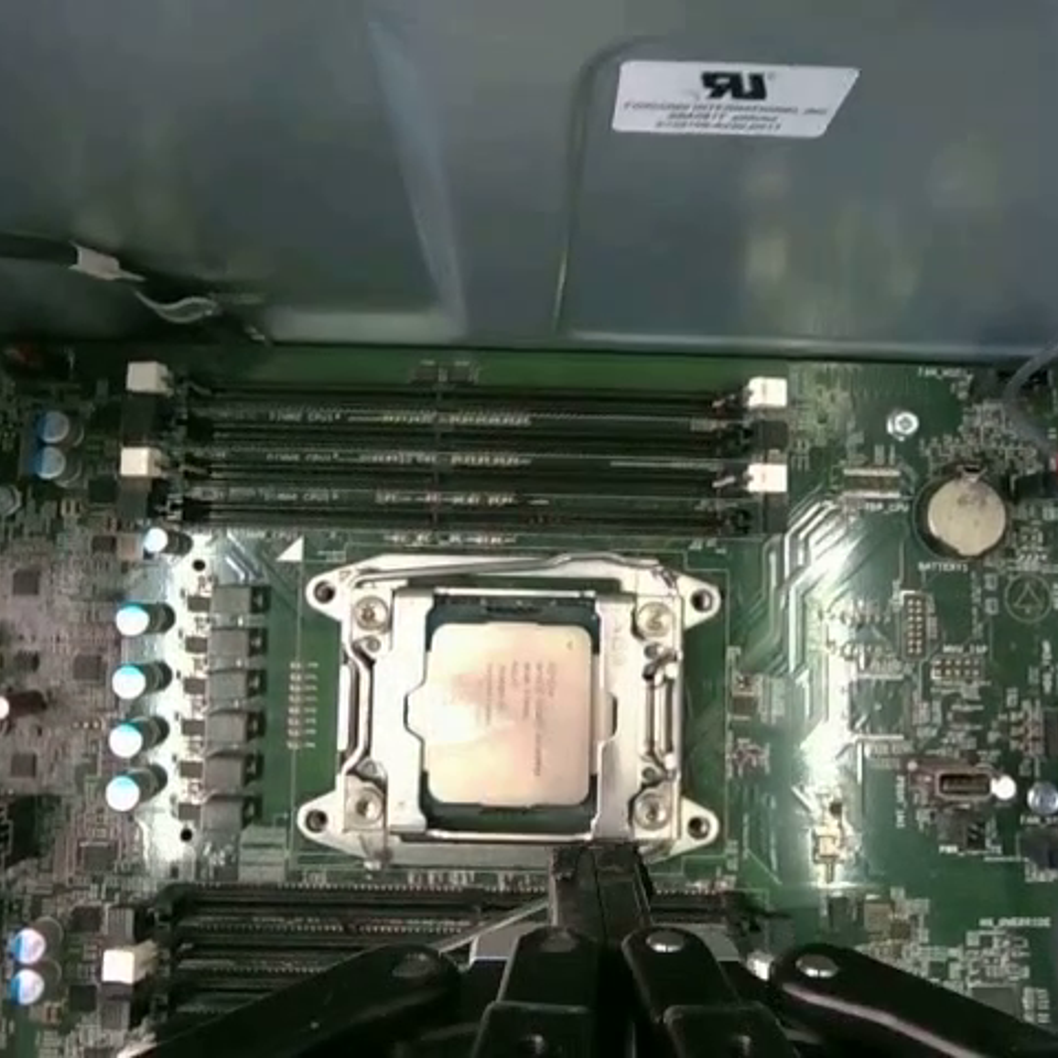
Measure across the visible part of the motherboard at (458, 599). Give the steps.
Physical size: about 14.3 cm
Edge pixels: (458, 351), (458, 933)
Size in the image = 933 - 351 = 582 px
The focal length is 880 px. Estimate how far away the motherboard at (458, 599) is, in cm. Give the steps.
Distance = focal length * physical size / size in the image = 880 * 14.3 / 582 = 21.6 cm
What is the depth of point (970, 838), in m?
0.22
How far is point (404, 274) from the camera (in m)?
0.18
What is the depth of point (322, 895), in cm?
21.0
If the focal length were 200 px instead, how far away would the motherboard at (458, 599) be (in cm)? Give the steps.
Distance = focal length * physical size / size in the image = 200 * 14.3 / 582 = 4.9 cm
